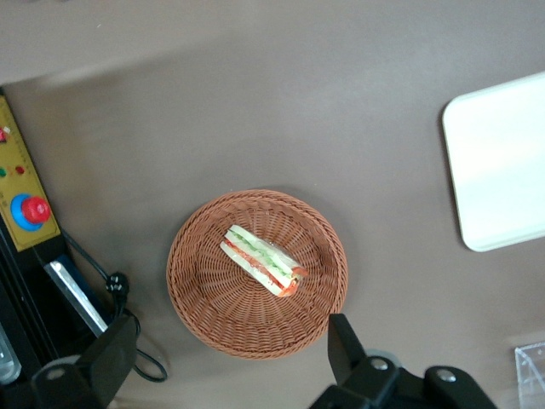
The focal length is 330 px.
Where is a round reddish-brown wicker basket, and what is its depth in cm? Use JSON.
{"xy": [209, 316], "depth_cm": 57.3}
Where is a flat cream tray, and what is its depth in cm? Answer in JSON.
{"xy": [502, 163], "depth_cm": 54.4}
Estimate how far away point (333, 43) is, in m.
0.51
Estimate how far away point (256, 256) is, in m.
0.49
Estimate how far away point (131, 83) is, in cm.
52.5
